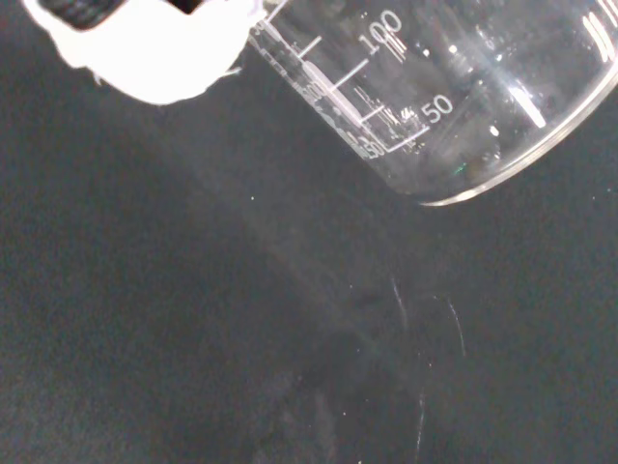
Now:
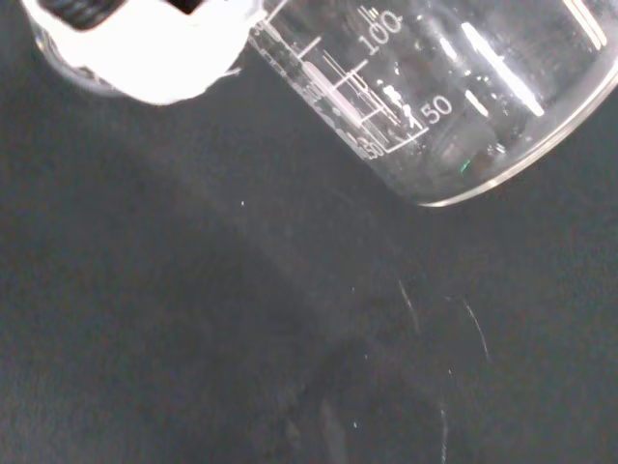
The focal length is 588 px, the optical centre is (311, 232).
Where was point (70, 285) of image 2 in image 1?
[79, 275]
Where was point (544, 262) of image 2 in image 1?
[521, 264]
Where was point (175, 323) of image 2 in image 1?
[181, 315]
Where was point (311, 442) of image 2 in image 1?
[303, 429]
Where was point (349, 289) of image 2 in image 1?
[346, 286]
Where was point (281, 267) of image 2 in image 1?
[284, 262]
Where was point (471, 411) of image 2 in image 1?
[446, 401]
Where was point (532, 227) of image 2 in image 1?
[514, 231]
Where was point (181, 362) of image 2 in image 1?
[185, 353]
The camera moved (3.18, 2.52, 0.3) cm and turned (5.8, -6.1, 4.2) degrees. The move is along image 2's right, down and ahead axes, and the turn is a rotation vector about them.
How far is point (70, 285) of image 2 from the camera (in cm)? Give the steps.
Match in image 1: (79, 275)
Lens distortion: small
With the camera's turn undone = (79, 275) rotated by (-5.8, 6.1, -4.2) degrees = (152, 347)
Disparity in x = 152 - 70 = 82 px
Pixels from centre = 152 - 311 = -159 px
Depth = (focal length * move right - pixels from centre * move ahead) / disparity = (588 * 3.18 - (-159) * 0.3) / 82 = (1869.84 - (-47.7)) / 82 = 1917.54 / 82 = 23.4 cm
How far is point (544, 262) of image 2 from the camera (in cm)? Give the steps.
Match in image 1: (521, 264)
Lens distortion: small
With the camera's turn undone = (521, 264) rotated by (-5.8, 6.1, -4.2) degrees = (601, 308)
Disparity in x = 601 - 544 = 57 px
Pixels from centre = 601 - 311 = 290 px
Depth = (focal length * move right - pixels from centre * move ahead) / disparity = (588 * 3.18 - 290 * 0.3) / 57 = (1869.84 - 87) / 57 = 1782.84 / 57 = 31.3 cm
